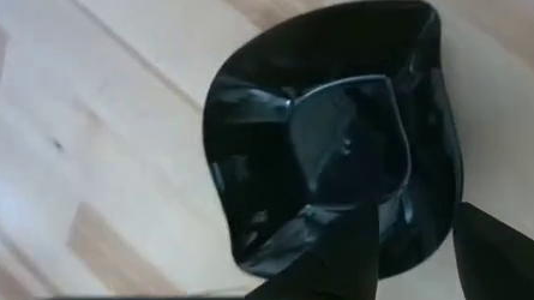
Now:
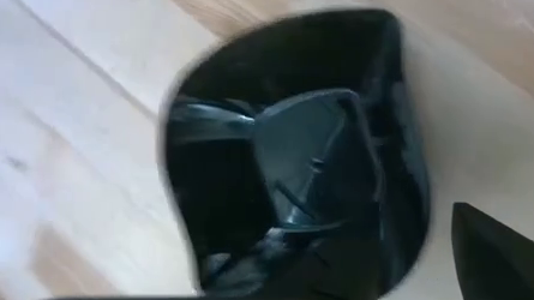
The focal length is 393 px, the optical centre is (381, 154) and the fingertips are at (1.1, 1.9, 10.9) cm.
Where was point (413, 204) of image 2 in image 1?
[449, 181]
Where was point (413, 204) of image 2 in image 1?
[449, 181]
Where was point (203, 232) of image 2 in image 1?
[239, 209]
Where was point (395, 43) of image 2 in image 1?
[435, 32]
